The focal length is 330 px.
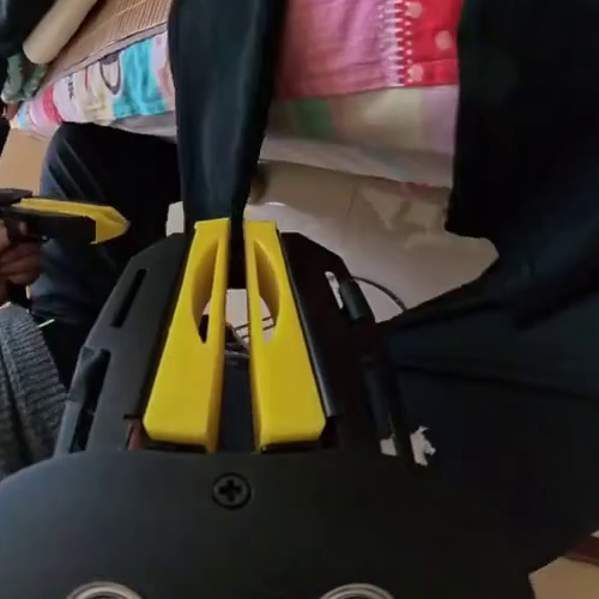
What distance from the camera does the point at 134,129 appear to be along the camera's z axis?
0.345 meters

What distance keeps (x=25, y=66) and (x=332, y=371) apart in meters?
0.677

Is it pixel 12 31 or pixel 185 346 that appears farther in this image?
pixel 12 31

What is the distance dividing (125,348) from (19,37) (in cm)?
54.5

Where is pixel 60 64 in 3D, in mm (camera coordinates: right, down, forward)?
(-363, -355, 340)

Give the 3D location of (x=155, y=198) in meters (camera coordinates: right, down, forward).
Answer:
(-0.206, -0.141, 0.432)

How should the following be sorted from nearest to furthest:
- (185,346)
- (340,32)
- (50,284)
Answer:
(185,346) → (340,32) → (50,284)

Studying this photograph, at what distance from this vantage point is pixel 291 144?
22.0 centimetres

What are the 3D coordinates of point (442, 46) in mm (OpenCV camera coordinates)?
(68, -103, 113)

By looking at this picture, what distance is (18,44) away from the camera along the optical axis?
10.96 inches

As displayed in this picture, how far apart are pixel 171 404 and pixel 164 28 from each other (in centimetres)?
28.2

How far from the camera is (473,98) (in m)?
0.114

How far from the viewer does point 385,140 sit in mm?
174

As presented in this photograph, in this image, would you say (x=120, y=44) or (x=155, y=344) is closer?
(x=155, y=344)

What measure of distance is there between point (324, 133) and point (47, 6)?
426 millimetres

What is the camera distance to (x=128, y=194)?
1.303 ft

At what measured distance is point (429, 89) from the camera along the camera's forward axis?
13.1cm

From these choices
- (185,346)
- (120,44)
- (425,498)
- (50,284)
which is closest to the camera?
(425,498)

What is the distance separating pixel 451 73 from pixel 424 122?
31 mm

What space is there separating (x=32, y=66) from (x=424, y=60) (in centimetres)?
64.5

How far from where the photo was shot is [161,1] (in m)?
0.194

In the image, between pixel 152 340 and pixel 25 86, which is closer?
pixel 152 340

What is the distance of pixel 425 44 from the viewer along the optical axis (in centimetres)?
11.6
